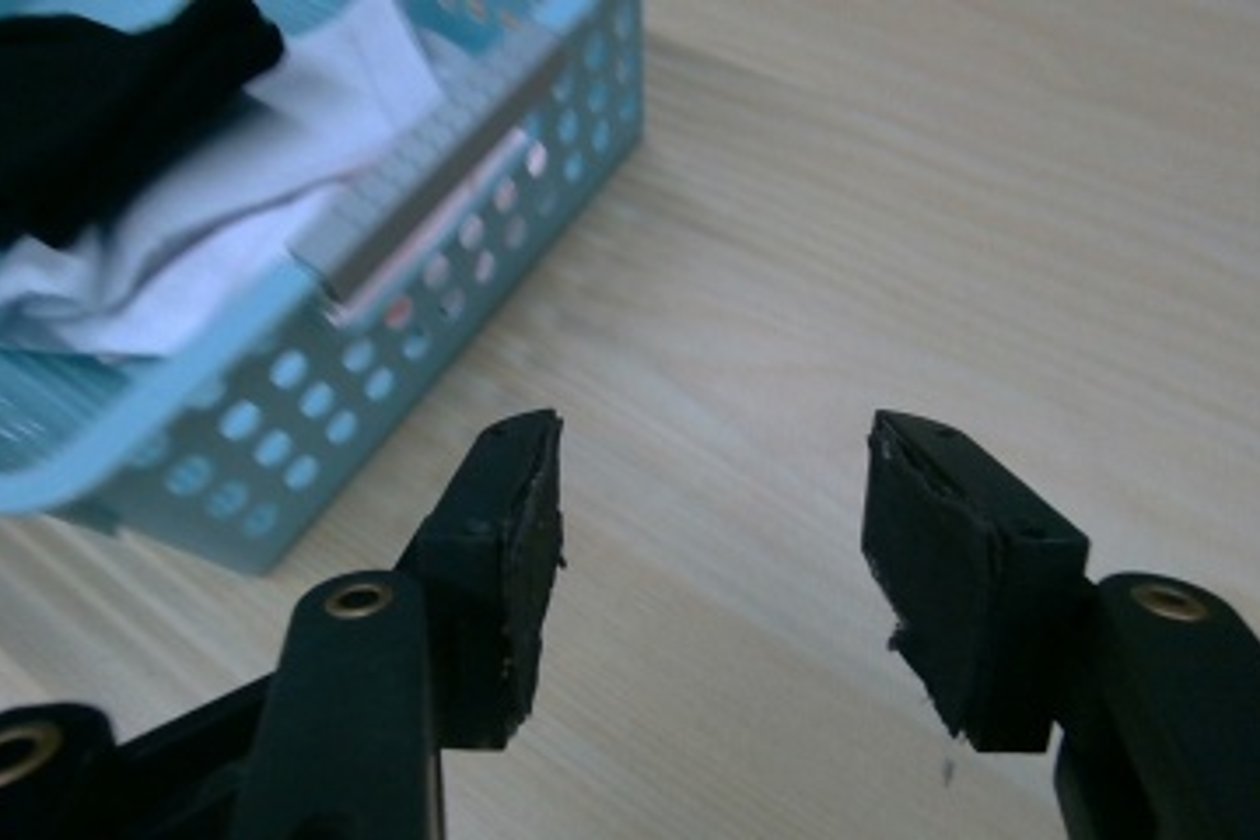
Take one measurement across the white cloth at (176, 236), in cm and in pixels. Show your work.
Real span ~ 15.3 cm
Edges: (24, 349), (422, 56)
Apparent span = sqrt((422 - 24)**2 + (349 - 56)**2) = 494 px
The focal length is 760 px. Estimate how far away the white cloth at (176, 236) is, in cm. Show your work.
Distance from the camera = focal length * real span / apparent span = 760 * 15.3 / 494 = 23.5 cm
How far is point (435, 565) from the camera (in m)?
0.071
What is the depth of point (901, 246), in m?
0.243
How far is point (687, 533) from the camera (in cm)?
20.4
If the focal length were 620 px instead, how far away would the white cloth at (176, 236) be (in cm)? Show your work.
Distance from the camera = focal length * real span / apparent span = 620 * 15.3 / 494 = 19.2 cm
